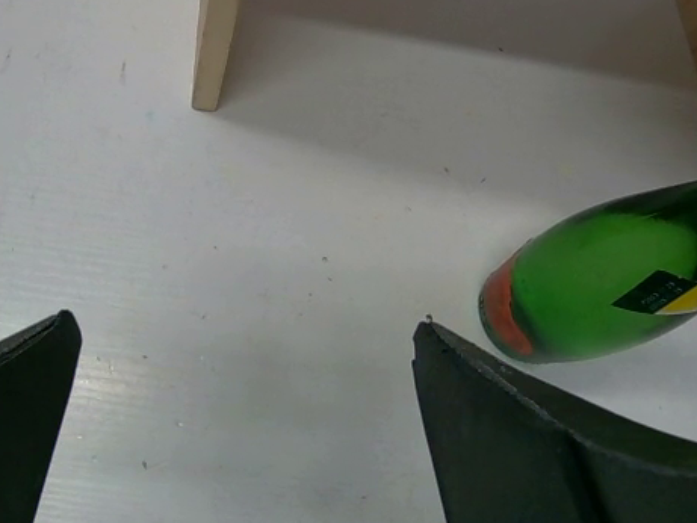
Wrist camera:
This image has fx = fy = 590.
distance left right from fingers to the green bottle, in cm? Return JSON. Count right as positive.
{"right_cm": 15.3}
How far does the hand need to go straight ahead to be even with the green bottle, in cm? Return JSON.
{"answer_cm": 7.1}
